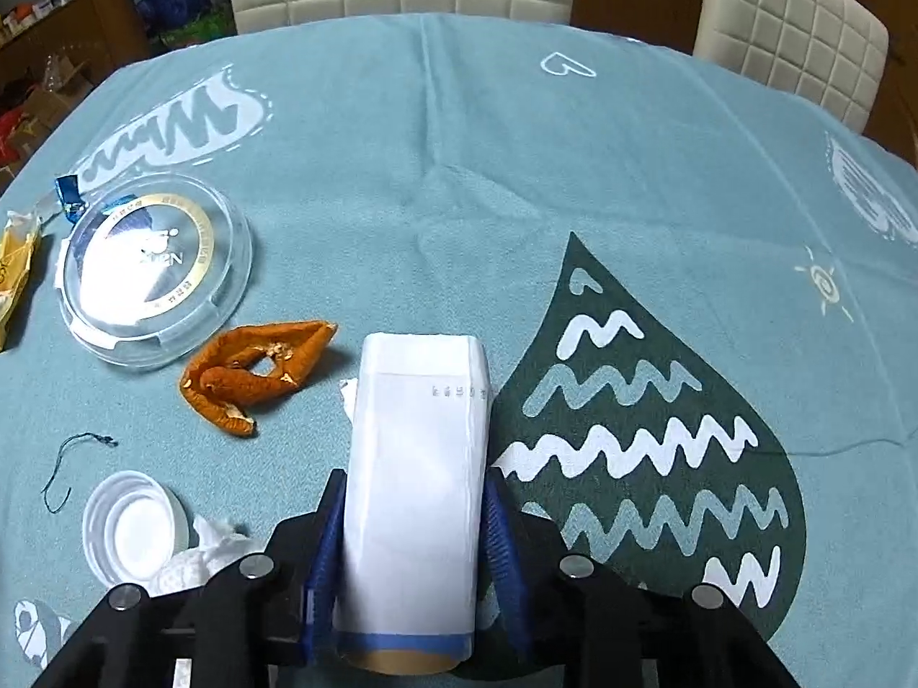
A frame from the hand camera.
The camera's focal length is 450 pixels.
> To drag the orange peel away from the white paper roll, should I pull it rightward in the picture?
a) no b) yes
a
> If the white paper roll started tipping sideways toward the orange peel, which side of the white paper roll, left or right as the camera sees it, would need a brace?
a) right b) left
b
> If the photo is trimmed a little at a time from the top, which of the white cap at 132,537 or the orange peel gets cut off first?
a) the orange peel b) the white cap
a
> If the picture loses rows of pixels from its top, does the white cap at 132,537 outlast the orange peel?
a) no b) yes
b
